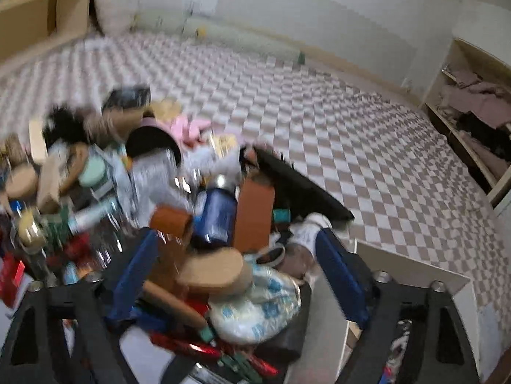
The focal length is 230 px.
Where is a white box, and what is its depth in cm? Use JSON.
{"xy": [415, 278], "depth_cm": 21.7}
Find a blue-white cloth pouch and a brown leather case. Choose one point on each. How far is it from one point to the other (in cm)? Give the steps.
Blue-white cloth pouch: pixel (259, 304), depth ≈ 21.1 cm
Brown leather case: pixel (254, 216), depth ≈ 27.7 cm
Gap in the image plane ≈ 8.5 cm
Depth gap = 27.7 - 21.1 = 6.6 cm
Distance = sqrt(gap in the image plane^2 + depth gap^2) = sqrt(8.5^2 + 6.6^2) = 10.8 cm
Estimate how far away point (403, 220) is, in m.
0.410
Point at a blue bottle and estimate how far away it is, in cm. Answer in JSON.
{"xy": [216, 216], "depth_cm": 24.7}
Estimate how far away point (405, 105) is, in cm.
100.9
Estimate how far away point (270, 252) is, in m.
0.263
